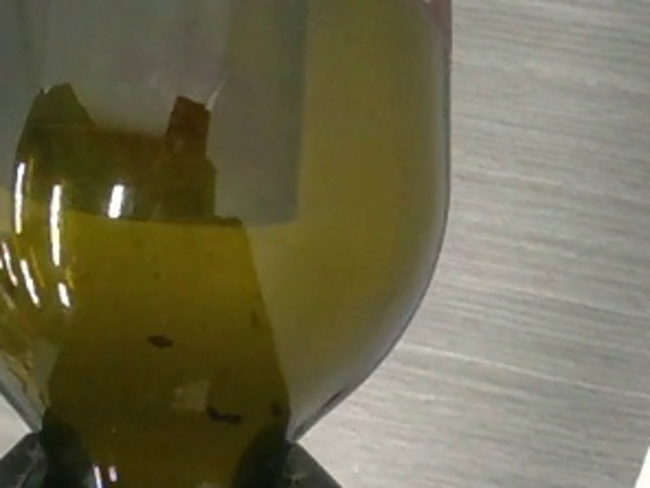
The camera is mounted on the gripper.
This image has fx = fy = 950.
Q1. Is the point at (348, 438) located more distant from the camera compared to the point at (7, 223)? Return a boolean.
A1. true

Q2. How far is the point at (598, 42) from where the picture was taken?
A2. 35.8 centimeters

Q3. distance camera the point at (497, 304)
A3. 36.8 centimeters

Q4. depth of the point at (64, 207)
A4. 10.4 centimeters

Q5. Let me know the depth of the point at (363, 427).
A5. 37.4 centimeters

Q6. Guess how far the point at (236, 273) is from the lens.
A6. 10.6 centimeters

Q7. What is the direct line distance between the point at (363, 427) and the point at (348, 438)?
A7. 0.7 centimeters

